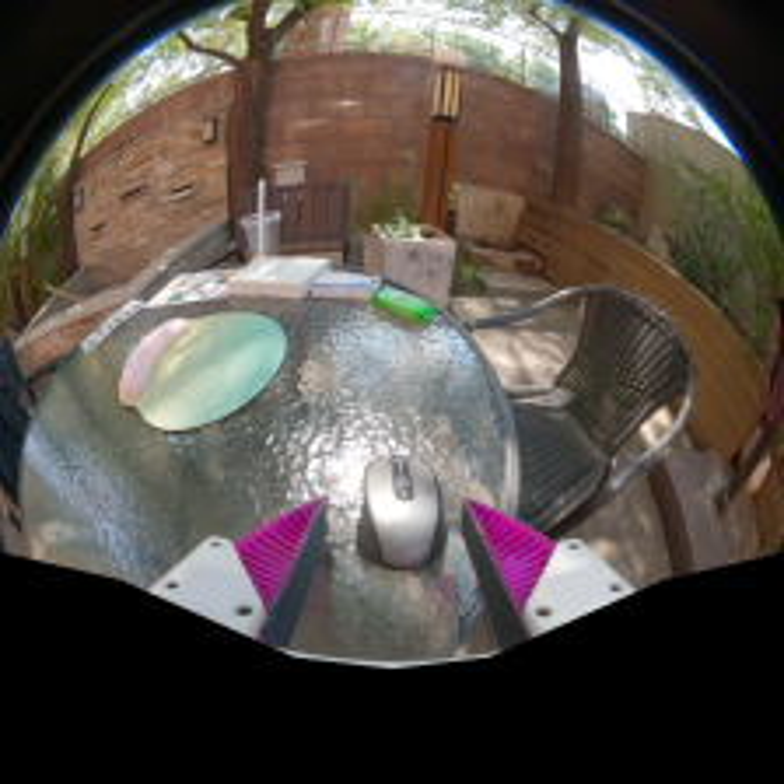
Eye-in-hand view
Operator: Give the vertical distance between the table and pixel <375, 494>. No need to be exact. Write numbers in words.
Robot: Thirty-two millimetres.
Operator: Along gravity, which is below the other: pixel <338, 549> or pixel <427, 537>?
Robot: Pixel <338, 549>.
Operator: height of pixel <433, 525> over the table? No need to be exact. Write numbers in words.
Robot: Twenty-seven millimetres.
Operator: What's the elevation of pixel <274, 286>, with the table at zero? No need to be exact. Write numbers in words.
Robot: Twenty millimetres.
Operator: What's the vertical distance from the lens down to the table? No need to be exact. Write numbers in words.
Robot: Two hundred seventeen millimetres.
